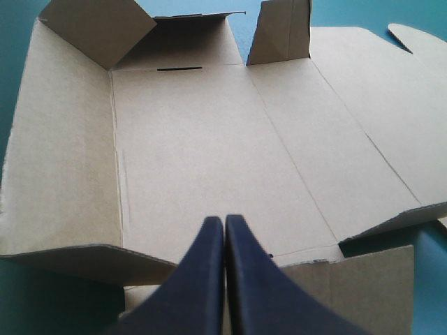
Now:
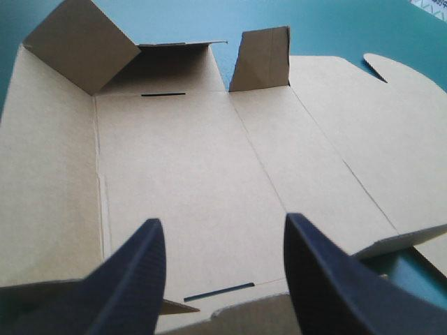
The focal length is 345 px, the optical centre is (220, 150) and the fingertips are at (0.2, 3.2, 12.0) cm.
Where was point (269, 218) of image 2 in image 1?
[288, 191]
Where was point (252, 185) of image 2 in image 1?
[270, 159]
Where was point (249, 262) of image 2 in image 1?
[268, 234]
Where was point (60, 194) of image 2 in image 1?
[78, 166]
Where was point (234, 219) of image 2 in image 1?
[252, 192]
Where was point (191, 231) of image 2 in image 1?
[209, 203]
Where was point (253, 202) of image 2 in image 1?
[271, 176]
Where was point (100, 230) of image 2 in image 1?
[118, 202]
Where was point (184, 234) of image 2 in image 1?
[201, 207]
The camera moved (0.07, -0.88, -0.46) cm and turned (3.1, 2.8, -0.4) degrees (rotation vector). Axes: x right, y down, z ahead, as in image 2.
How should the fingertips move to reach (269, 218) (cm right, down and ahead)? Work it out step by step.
Match in image 1: (288, 191)
Lens distortion: small
Corrected for the turn = (288, 191) rotated by (-3.1, -2.8, 0.4) degrees = (271, 210)
Parallax in y = 210 - 218 = -8 px, too small to triangulate
Depth by eye ~ 34.4 cm
Right of the camera = (x - centre x) * depth / focal length = (269 - 220) * 34.4 / 345 = 4.9 cm
Down from the camera = (y - centre y) * depth / focal length = (218 - 150) * 34.4 / 345 = 6.8 cm
Offset = (right, down, depth) - fingertips = (4.9, 6.8, 34.4) - (0.2, 3.2, 12.0) = (4.7, 3.6, 22.4) cm
Is that point where the fingertips would close? no
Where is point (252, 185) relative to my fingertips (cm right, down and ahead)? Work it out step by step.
Match in image 1: (270, 159)
Lens distortion: small
Corrected for the turn = (270, 159) rotated by (-3.1, -2.8, 0.4) degrees = (253, 178)
Parallax in y = 178 - 185 = -7 px, too small to triangulate
Depth by eye ~ 37.2 cm
Right of the camera = (x - centre x) * depth / focal length = (252 - 220) * 37.2 / 345 = 3.5 cm
Down from the camera = (y - centre y) * depth / focal length = (185 - 150) * 37.2 / 345 = 3.8 cm
Offset = (right, down, depth) - fingertips = (3.5, 3.8, 37.2) - (0.2, 3.2, 12.0) = (3.3, 0.6, 25.2) cm
Is that point where the fingertips would close? no
